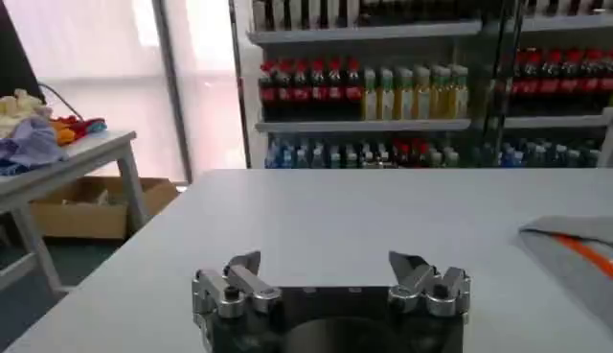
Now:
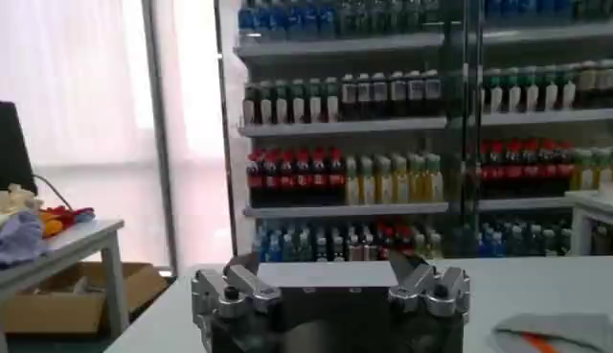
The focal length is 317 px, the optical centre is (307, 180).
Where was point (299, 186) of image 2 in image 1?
[313, 99]
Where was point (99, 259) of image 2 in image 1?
[116, 172]
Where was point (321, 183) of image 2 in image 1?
[337, 96]
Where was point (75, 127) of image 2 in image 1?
[74, 35]
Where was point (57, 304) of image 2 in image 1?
[85, 213]
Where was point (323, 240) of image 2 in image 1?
[336, 156]
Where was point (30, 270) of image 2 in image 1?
[49, 174]
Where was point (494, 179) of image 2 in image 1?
[526, 95]
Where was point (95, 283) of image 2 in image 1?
[116, 196]
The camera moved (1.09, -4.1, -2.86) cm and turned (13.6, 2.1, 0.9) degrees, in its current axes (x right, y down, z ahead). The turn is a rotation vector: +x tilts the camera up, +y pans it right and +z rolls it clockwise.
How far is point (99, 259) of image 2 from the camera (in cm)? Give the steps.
In image 1: (116, 172)
Lens distortion: small
With the camera's turn undone = (116, 172) rotated by (-13.6, -2.1, -0.9) degrees = (95, 252)
Parallax in y = 252 - 259 = -7 px, too small to triangulate
Depth by eye ≈ 216.4 cm
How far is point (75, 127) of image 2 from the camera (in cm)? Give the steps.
In image 1: (74, 35)
Lens distortion: small
With the camera's turn undone = (74, 35) rotated by (-13.6, -2.1, -0.9) degrees = (72, 119)
Parallax in y = 119 - 127 = -8 px, too small to triangulate
Depth by eye ≈ 204.3 cm
